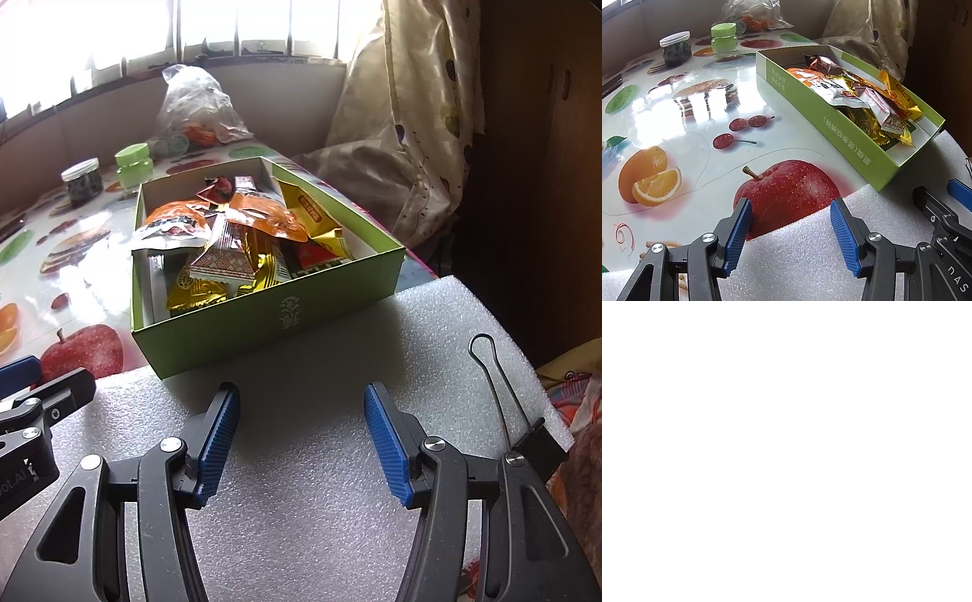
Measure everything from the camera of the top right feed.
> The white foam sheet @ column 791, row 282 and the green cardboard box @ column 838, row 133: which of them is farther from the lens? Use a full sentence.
Out of the white foam sheet @ column 791, row 282 and the green cardboard box @ column 838, row 133, the one further from the camera is the green cardboard box.
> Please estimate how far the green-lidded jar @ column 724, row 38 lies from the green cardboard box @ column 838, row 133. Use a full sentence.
The distance of the green-lidded jar @ column 724, row 38 from the green cardboard box @ column 838, row 133 is about 11.5in.
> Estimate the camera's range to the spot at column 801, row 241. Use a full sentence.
The range from the camera to the spot at column 801, row 241 is 4.2in.
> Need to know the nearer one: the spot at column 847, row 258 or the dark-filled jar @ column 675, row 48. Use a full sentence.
Weighing the spot at column 847, row 258 against the dark-filled jar @ column 675, row 48 for camera distance, the nearer is the spot at column 847, row 258.
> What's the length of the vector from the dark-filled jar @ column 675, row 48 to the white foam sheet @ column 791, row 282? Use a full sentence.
Going straight from the dark-filled jar @ column 675, row 48 to the white foam sheet @ column 791, row 282 covers 16.4in.
